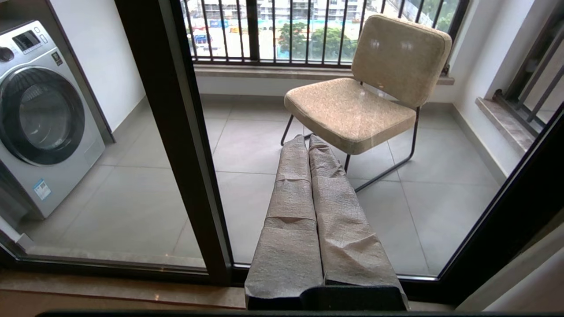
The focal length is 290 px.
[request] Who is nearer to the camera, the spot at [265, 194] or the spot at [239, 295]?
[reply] The spot at [239, 295].
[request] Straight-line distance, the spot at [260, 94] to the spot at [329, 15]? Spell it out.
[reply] Two feet.
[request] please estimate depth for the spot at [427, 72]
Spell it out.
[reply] Five feet.
